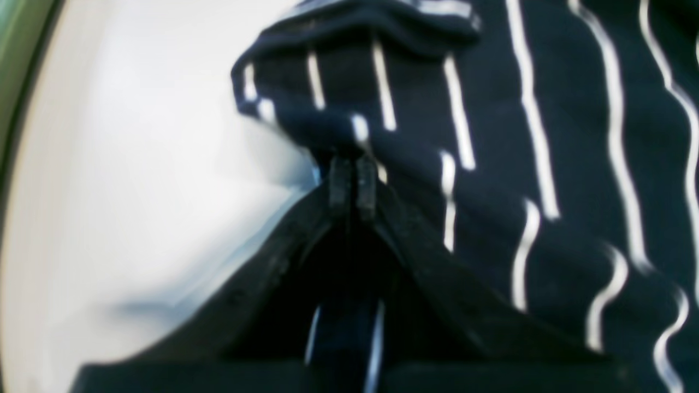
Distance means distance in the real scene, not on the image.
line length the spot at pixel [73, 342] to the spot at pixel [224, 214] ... 3.2 inches
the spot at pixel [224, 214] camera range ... 4.5 inches
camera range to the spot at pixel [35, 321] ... 4.6 inches
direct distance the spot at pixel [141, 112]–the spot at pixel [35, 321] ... 3.7 inches
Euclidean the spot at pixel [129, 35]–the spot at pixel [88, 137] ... 1.7 inches
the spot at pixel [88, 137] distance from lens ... 4.6 inches
